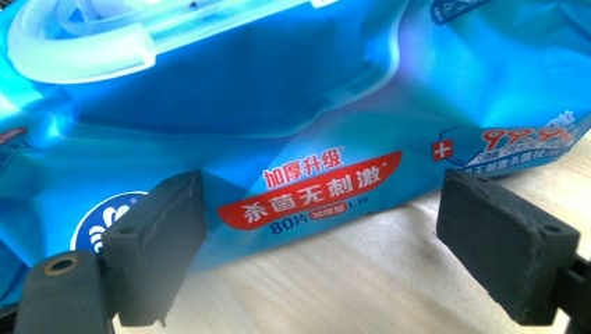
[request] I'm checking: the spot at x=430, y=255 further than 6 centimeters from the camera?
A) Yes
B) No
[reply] A
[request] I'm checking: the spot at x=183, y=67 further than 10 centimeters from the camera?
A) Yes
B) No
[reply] B
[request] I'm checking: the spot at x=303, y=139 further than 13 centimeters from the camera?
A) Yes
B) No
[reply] B
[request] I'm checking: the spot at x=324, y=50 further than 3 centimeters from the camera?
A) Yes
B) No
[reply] A
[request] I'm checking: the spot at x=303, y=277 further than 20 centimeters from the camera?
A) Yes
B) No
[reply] B
